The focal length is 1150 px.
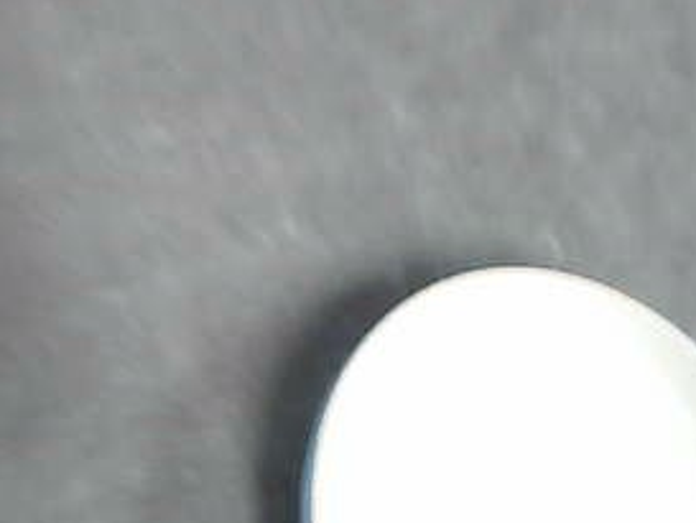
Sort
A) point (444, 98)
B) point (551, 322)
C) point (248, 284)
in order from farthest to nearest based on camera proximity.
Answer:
point (444, 98) → point (551, 322) → point (248, 284)

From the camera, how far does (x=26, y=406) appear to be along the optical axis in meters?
0.369

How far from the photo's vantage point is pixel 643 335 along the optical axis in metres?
0.464

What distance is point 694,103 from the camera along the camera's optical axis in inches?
21.34

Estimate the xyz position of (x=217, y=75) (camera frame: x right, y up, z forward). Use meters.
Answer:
(-0.050, 0.071, 0.446)

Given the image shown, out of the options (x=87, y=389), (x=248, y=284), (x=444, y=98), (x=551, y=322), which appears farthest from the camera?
(x=444, y=98)

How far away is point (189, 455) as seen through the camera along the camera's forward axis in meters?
0.386

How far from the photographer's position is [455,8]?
50.5 cm

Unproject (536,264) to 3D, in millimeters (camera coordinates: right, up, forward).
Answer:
(74, -2, 476)

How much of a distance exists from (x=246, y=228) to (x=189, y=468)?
94 millimetres

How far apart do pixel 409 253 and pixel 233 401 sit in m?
0.097

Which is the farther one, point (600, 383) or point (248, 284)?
point (600, 383)

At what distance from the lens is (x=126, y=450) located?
14.86 inches

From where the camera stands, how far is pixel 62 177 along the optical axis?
1.325ft

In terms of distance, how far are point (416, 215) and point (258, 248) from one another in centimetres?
7.0

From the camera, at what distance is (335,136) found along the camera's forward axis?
0.457 meters

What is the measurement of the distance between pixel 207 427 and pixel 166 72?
137 millimetres

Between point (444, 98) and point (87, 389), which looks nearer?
point (87, 389)

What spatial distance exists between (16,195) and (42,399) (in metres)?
0.074

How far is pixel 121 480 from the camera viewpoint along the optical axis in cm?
37.3

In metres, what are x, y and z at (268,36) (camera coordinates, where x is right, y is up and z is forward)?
(-0.031, 0.088, 0.461)

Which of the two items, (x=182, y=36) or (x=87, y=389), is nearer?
(x=87, y=389)

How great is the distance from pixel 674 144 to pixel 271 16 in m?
0.187
